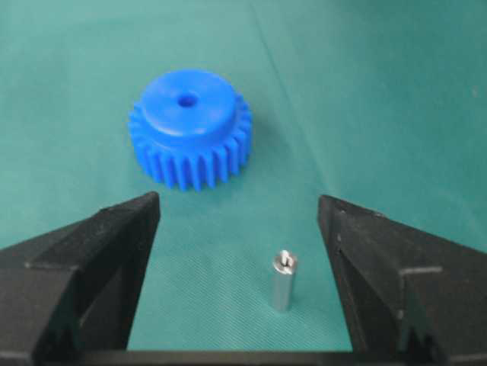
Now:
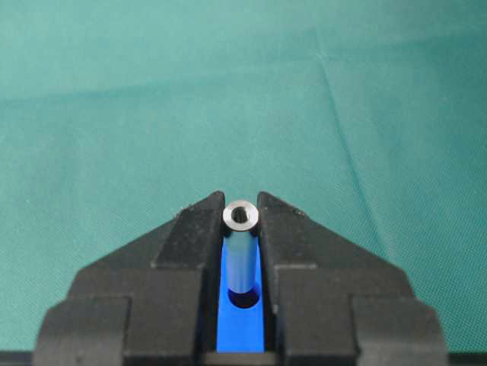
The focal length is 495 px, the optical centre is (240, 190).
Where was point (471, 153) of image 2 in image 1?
[355, 47]
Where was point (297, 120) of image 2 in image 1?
[230, 33]
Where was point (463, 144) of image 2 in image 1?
[350, 42]
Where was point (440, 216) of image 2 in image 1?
[332, 83]
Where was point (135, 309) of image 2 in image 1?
on the gripper
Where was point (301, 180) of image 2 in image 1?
[233, 67]
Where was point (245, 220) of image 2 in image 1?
moved
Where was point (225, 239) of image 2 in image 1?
moved
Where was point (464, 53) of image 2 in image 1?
out of view
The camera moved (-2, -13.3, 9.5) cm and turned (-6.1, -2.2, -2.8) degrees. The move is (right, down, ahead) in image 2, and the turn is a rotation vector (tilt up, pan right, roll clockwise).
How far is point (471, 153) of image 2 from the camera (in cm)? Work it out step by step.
Same point in image 1: (355, 47)
Lens distortion: small
Without the rotation = (355, 47) rotated by (6.1, 2.2, 2.8) degrees = (388, -7)
Disparity in y = -7 - 153 = -160 px
Pixels from centre = -7 - 190 = -197 px
Depth = (focal length * move down - pixels from centre * move ahead) / disparity = (495 * (-13.3) - (-197) * 9.5) / (-160) = (-6583.5 - (-1871.5)) / (-160) = -4712 / (-160) = 29.4 cm
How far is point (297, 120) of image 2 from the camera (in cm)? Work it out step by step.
Same point in image 1: (230, 33)
Lens distortion: small
Without the rotation = (230, 33) rotated by (6.1, 2.2, 2.8) degrees = (258, -27)
Disparity in y = -27 - 120 = -147 px
Pixels from centre = -27 - 190 = -217 px
Depth = (focal length * move down - pixels from centre * move ahead) / disparity = (495 * (-13.3) - (-217) * 9.5) / (-147) = (-6583.5 - (-2061.5)) / (-147) = -4522 / (-147) = 30.8 cm
